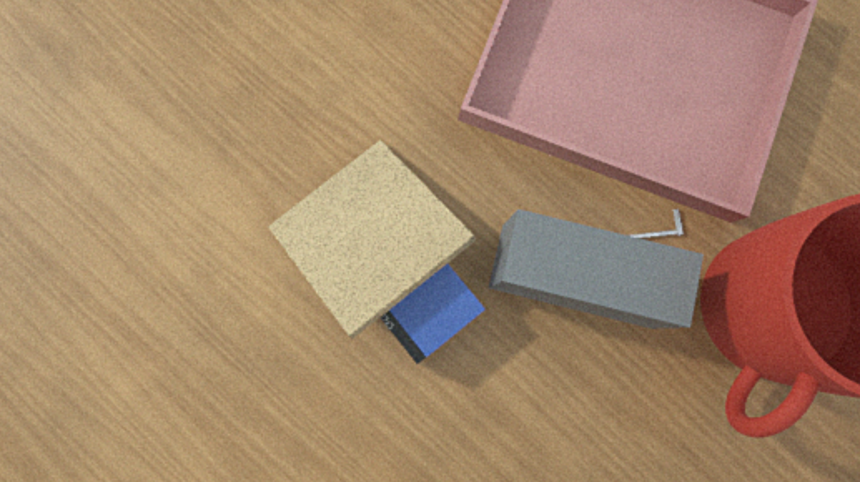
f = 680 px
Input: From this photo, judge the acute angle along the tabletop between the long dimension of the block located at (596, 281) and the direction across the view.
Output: 14 degrees
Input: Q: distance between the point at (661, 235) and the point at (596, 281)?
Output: 82mm
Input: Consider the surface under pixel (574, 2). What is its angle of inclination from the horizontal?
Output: 0 degrees
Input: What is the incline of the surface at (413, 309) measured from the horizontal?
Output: 0 degrees
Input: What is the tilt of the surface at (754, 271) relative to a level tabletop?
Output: 89 degrees
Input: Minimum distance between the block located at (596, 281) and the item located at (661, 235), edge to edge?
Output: 6mm
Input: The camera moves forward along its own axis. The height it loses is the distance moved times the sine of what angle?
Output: 81 degrees
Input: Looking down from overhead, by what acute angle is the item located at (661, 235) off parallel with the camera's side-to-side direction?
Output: 6 degrees
